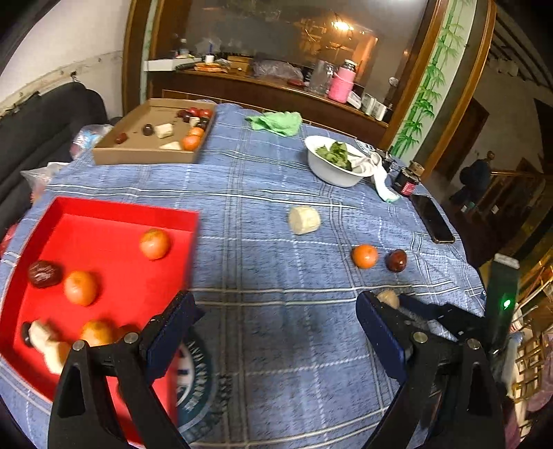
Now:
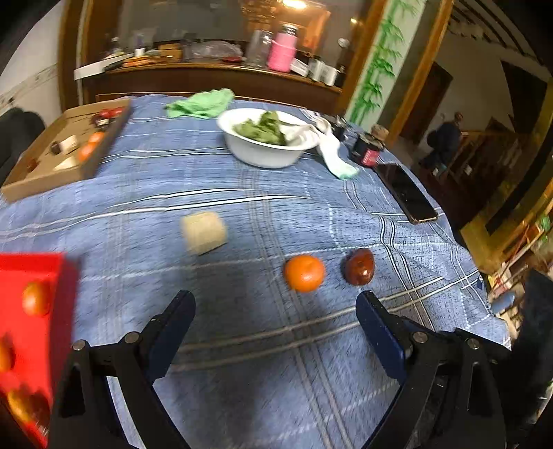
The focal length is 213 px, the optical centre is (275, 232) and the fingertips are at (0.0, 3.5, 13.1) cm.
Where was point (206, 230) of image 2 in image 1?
[310, 219]
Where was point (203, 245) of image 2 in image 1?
[306, 228]
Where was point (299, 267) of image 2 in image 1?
[364, 250]
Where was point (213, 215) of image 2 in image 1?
[314, 210]
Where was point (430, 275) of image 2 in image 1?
[443, 277]
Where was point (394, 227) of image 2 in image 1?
[420, 240]
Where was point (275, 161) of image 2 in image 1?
[344, 182]
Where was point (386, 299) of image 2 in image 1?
[412, 286]
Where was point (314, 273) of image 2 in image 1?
[371, 256]
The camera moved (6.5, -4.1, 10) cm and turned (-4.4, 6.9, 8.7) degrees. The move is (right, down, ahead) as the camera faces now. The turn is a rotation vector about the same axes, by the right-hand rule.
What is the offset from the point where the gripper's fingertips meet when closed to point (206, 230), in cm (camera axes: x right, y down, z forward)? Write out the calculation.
Match in image 1: (310, 219)
Lens distortion: small
With the camera's turn undone = (310, 219) rotated by (4.4, -6.9, -8.7) degrees = (281, 200)
Parallax in x = 281 − 206 = 75 px
Pixels from centre = 281 − 275 = 6 px
Depth = (focal length × move right − pixels from centre × move ahead) ÷ parallax = (213 × 6.5 − 6 × 10) ÷ 75 = (1384.5 − 60) ÷ 75 = 1324.5 ÷ 75 = 17.7 cm
Right of the camera ≈ -5.9 cm
Down from the camera ≈ -0.2 cm
Offset = (right, down, depth) − fingertips = (-5.9, -0.2, 17.7) − (0.0, 3.5, 13.1) = (-5.9, -3.7, 4.6) cm
Would the fingertips close on that exact spot? no
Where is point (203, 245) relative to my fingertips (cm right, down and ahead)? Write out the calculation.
Match in image 1: (306, 228)
Lens distortion: small
With the camera's turn undone = (306, 228) rotated by (4.4, -6.9, -8.7) degrees = (278, 209)
Parallax in x = 278 − 203 = 75 px
Pixels from centre = 278 − 275 = 3 px
Depth = (focal length × move right − pixels from centre × move ahead) ÷ parallax = (213 × 6.5 − 3 × 10) ÷ 75 = (1384.5 − 30) ÷ 75 = 1354.5 ÷ 75 = 18.1 cm
Right of the camera ≈ -6.4 cm
Down from the camera ≈ 1.1 cm
Offset = (right, down, depth) − fingertips = (-6.4, 1.1, 18.1) − (0.0, 3.5, 13.1) = (-6.4, -2.4, 5.0) cm
Would the fingertips close on that exact spot? no
